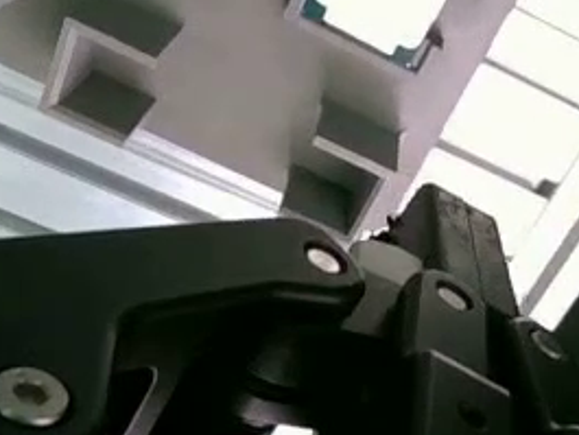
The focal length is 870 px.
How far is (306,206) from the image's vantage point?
34.3cm

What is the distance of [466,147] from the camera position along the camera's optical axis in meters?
0.356

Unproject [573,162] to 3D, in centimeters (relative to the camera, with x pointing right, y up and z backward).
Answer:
(11.8, 2.3, -35.4)

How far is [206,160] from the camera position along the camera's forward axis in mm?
375

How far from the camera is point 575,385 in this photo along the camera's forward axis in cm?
11.8

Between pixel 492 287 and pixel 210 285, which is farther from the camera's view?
pixel 492 287

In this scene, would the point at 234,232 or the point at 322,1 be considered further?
the point at 322,1

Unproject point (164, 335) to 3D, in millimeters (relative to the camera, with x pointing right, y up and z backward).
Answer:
(-14, -13, -98)

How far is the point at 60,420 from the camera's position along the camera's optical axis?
76 mm

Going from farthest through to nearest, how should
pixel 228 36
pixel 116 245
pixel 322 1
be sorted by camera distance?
pixel 228 36 → pixel 322 1 → pixel 116 245

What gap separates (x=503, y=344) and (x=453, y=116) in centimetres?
23.7

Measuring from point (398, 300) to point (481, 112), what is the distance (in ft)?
0.778

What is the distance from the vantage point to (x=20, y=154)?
386 mm

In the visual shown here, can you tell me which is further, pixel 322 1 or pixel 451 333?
pixel 322 1

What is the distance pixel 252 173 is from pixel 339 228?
0.169 ft

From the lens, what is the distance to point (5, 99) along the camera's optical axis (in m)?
0.376

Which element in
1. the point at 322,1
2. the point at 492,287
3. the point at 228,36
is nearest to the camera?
the point at 492,287

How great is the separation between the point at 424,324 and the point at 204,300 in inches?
1.17

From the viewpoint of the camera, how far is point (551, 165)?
1.164 ft

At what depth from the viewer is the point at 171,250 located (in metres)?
0.106

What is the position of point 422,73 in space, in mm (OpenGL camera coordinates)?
(52, 56, -338)

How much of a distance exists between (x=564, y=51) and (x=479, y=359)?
9.88 inches

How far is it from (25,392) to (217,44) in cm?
28.0
